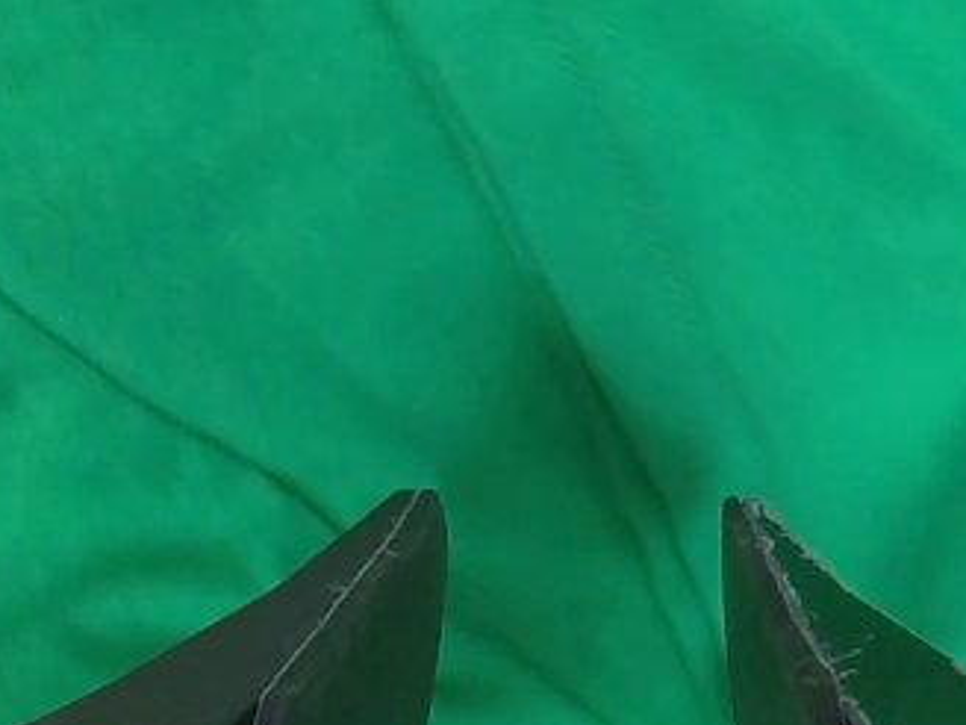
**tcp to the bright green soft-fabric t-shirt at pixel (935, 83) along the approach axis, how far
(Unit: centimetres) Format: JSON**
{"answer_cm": 4.3}

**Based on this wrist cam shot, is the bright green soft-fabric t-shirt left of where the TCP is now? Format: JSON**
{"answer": false}

